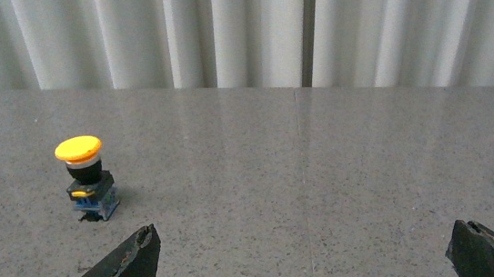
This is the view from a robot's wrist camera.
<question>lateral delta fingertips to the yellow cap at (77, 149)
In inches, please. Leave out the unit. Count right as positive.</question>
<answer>-6.8</answer>
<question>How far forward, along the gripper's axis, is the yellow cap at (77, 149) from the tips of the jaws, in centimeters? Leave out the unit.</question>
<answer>19.7</answer>
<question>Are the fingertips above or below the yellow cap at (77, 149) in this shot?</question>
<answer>below</answer>
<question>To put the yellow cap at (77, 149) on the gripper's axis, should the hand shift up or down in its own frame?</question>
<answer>down</answer>
